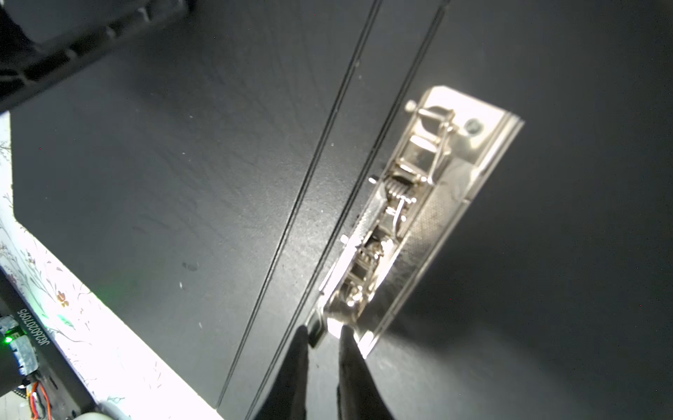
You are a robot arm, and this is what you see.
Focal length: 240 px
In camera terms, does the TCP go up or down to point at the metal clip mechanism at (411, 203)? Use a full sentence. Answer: To point right at the metal clip mechanism at (411, 203), the image-frame shift for the gripper is up.
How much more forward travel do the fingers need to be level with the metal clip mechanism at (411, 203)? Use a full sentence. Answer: The remaining forward travel before the fingers are even with the metal clip mechanism at (411, 203) is 1.3 centimeters.
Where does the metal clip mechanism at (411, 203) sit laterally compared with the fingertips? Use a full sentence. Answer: Seen from the wrist camera, the metal clip mechanism at (411, 203) is offset from the fingertips by 3.2 centimeters to the right.
